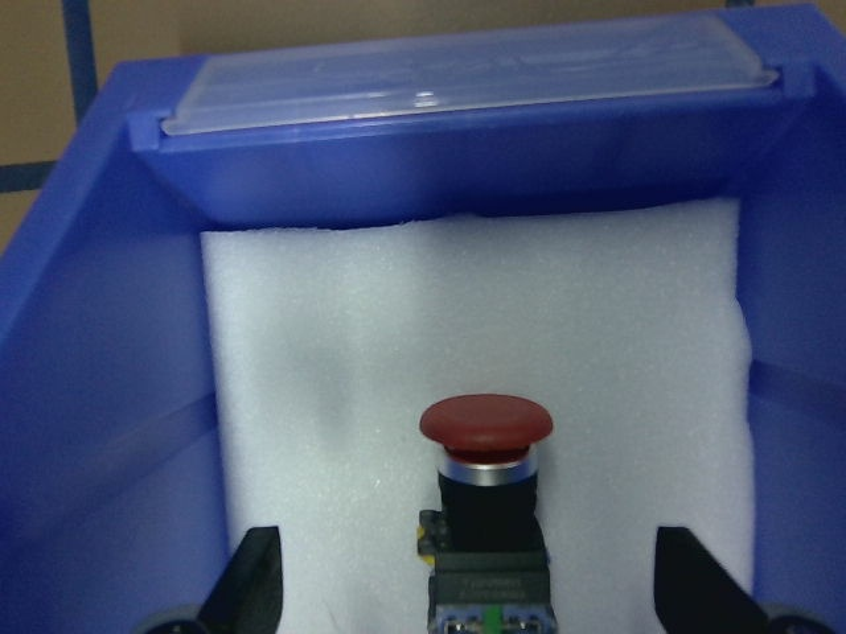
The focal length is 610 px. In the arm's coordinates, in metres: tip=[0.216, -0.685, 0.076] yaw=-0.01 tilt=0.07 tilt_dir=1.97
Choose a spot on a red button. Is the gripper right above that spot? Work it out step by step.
Red button: at (473, 423)
Spot straight below the gripper: (472, 520)
Gap right in the image ≈ 0.001 m
Gap up in the image ≈ 0.028 m
Image right, in the arm's axes = (cos(yaw), sin(yaw)) = (cos(-0.01), sin(-0.01)) = (1.000, -0.010)
Image up, in the arm's axes = (-sin(yaw), cos(yaw)) = (0.010, 1.000)
Move = gap right × image right + gap up × image up = 0.001 × (1.000, -0.010) + 0.028 × (0.010, 1.000) = (0.001, 0.028) m
New position = tip + move = (0.216, -0.685) + (0.001, 0.028) = (0.217, -0.657) m
Distance to move = √(0.001² + 0.028²) = 0.028 m
Lined up (within 0.02 m)? 0.028 ≥ 0.02, so no
